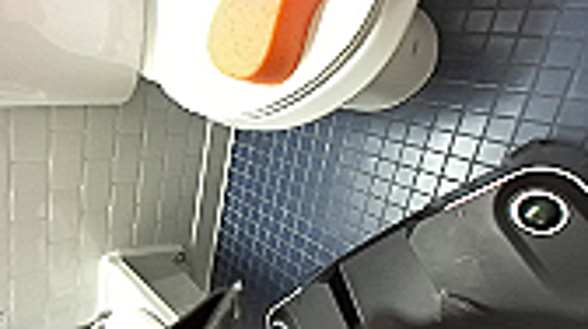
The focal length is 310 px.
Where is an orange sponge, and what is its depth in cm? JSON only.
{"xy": [260, 26], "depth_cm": 34.5}
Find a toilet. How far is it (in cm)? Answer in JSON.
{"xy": [75, 61], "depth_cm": 61.6}
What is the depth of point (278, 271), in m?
1.039
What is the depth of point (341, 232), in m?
0.873
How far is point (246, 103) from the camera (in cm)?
45.3
